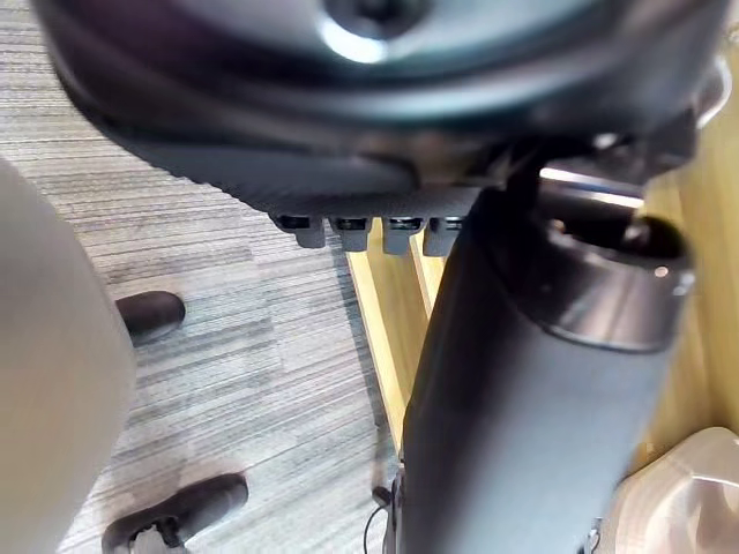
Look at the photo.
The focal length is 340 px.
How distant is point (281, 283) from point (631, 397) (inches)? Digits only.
22.8

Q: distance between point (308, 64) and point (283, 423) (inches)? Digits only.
24.0

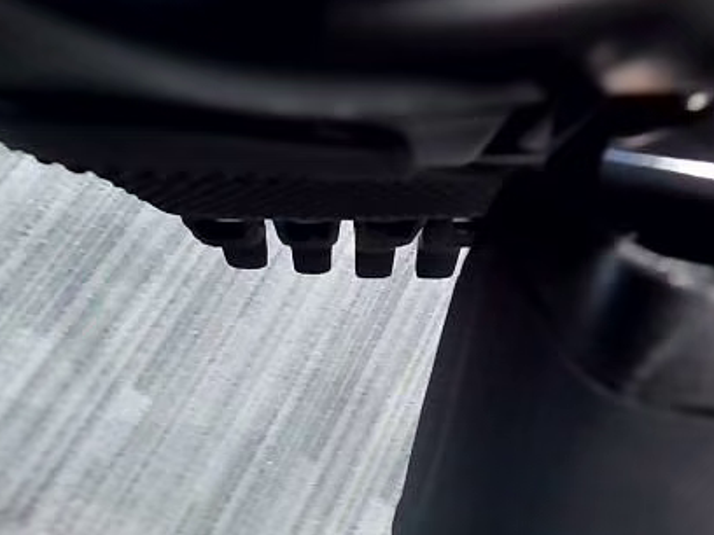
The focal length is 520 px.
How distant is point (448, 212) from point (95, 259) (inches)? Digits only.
21.0

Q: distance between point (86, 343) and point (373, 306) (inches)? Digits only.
12.2

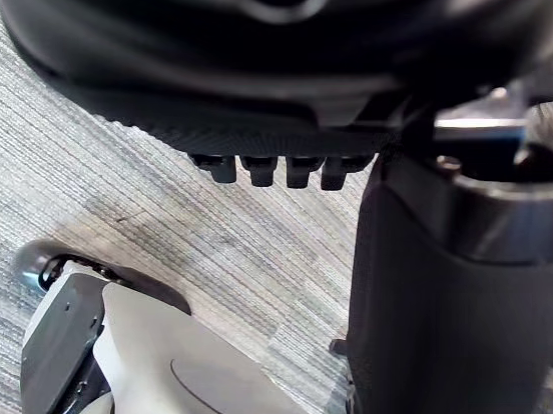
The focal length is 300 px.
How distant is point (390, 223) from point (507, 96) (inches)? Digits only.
1.0

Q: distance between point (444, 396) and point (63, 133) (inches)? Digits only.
18.2

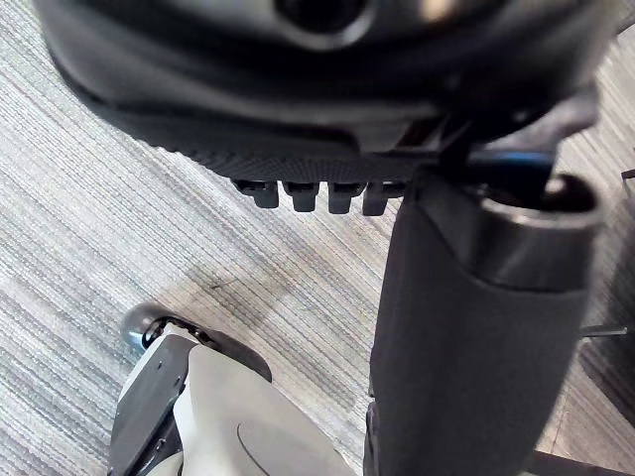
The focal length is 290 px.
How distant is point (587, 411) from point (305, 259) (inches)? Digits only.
25.3

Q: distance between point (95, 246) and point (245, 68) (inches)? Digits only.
18.1

